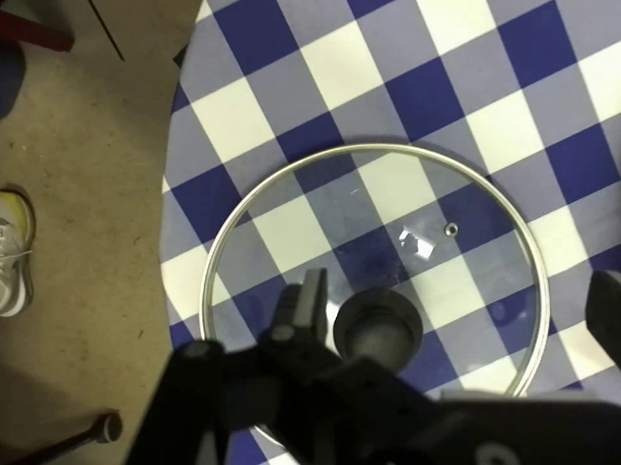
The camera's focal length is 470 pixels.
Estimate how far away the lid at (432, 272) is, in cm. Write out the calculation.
Actual size ~ 23.5 cm
Edges: (222, 227), (547, 298)
Size in pixels = sqrt((547 - 222)**2 + (298 - 227)**2) = 333 px
Depth = focal length * actual size / size in pixels = 470 * 23.5 / 333 = 33.2 cm
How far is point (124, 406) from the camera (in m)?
1.152
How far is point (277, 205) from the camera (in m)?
0.332
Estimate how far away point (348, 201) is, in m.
0.332
